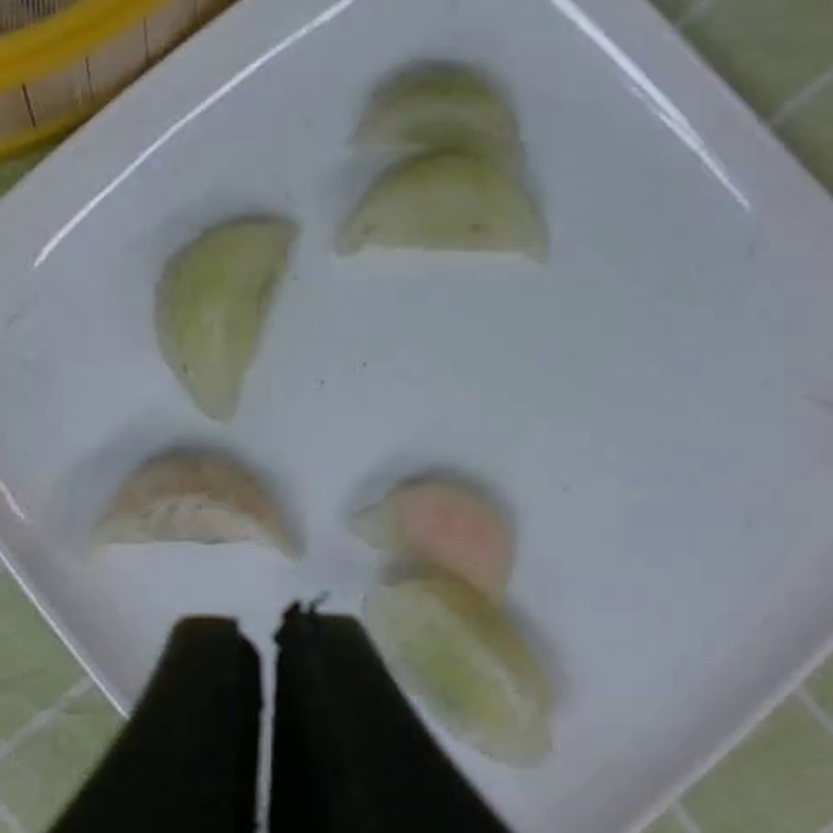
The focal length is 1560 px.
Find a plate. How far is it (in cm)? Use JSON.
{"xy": [695, 384], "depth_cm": 44.0}
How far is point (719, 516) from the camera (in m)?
0.434
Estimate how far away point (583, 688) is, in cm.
42.5
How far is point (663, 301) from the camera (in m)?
0.443
